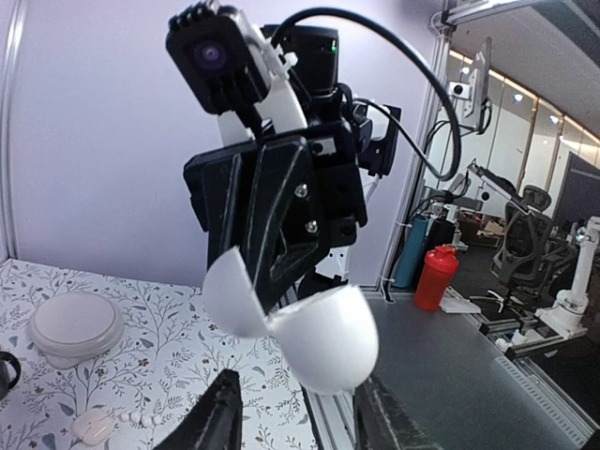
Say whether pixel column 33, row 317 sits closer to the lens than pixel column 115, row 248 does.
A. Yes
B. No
A
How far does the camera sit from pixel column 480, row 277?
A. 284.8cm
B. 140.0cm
A
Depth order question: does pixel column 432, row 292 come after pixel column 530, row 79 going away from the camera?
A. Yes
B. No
B
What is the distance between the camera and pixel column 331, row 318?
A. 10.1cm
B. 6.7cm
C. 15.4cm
B
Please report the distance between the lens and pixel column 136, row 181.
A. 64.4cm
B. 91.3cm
A
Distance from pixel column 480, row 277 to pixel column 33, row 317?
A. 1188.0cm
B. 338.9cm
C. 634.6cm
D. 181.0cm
B
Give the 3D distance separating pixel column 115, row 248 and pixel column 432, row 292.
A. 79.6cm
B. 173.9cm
A
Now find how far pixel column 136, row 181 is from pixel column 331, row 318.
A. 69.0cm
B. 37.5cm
A
